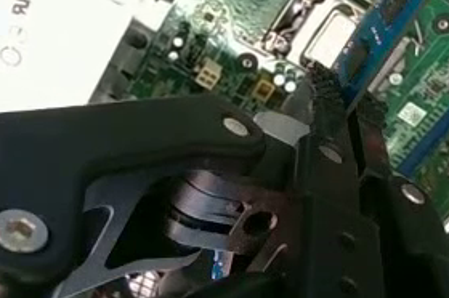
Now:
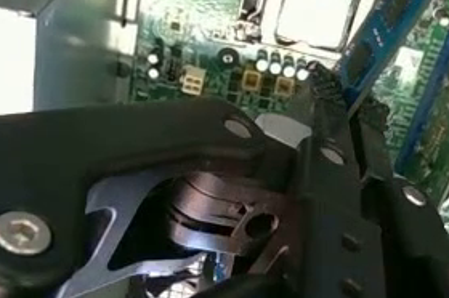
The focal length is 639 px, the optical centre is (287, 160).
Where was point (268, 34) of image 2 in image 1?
[295, 53]
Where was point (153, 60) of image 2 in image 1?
[177, 43]
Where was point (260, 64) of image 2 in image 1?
[277, 78]
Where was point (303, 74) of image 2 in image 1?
hidden
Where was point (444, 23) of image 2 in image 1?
out of view
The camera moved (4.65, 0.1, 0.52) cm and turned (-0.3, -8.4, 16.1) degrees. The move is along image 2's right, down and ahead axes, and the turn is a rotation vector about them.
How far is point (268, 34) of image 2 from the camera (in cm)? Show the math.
In image 1: (295, 53)
Lens distortion: small
With the camera's turn undone = (295, 53) rotated by (0.3, 8.4, -16.1) degrees = (357, 37)
Shift in x = 357 - 268 = 89 px
Pixels from centre = 357 - 287 = 70 px
Depth = (focal length * move right - pixels from centre * move ahead) / shift = (639 * 4.65 - 70 * 0.52) / 89 = (2971.35 - 36.4) / 89 = 2934.95 / 89 = 33.0 cm
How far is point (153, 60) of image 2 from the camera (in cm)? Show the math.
In image 1: (177, 43)
Lens distortion: small
With the camera's turn undone = (177, 43) rotated by (0.3, 8.4, -16.1) degrees = (243, 63)
Shift in x = 243 - 153 = 90 px
Pixels from centre = 243 - 287 = -44 px
Depth = (focal length * move right - pixels from centre * move ahead) / shift = (639 * 4.65 - (-44) * 0.52) / 90 = (2971.35 - (-22.88)) / 90 = 2994.23 / 90 = 33.3 cm
